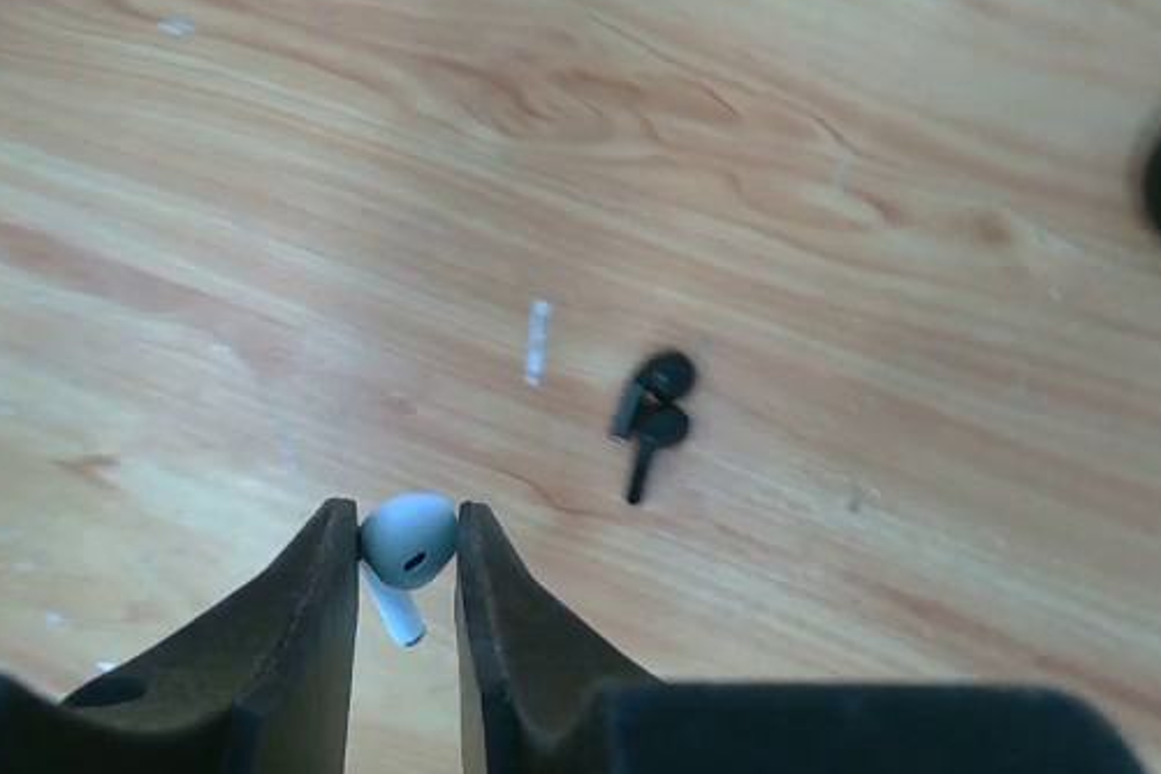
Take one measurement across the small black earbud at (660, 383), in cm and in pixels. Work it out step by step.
Real size ≈ 3.2 cm
Edges: (612, 432), (687, 357)
Size in the image = √((687 − 612)² + (432 − 357)²) = 106 px
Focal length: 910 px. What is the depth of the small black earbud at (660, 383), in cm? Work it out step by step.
Depth = focal length × real size ÷ size in the image = 910 × 3.2 ÷ 106 = 27.5 cm
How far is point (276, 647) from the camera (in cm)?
8.8
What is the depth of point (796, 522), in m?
0.274
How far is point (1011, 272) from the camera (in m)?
0.259
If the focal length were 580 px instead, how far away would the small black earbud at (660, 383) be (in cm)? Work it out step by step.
Depth = focal length × real size ÷ size in the image = 580 × 3.2 ÷ 106 = 17.5 cm
